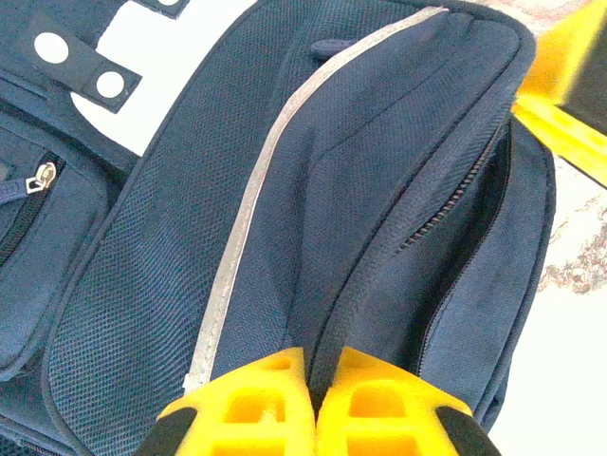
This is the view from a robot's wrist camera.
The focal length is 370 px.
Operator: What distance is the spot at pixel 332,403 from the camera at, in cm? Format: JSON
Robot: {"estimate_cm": 6.4}
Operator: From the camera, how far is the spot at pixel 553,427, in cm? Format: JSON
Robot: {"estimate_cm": 32.2}
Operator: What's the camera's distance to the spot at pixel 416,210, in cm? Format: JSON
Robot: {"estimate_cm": 7.6}
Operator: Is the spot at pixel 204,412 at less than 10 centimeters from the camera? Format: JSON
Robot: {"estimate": true}
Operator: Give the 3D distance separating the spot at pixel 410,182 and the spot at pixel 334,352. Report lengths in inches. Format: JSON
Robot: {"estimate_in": 1.5}
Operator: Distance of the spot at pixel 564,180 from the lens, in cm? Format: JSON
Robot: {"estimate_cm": 38.0}
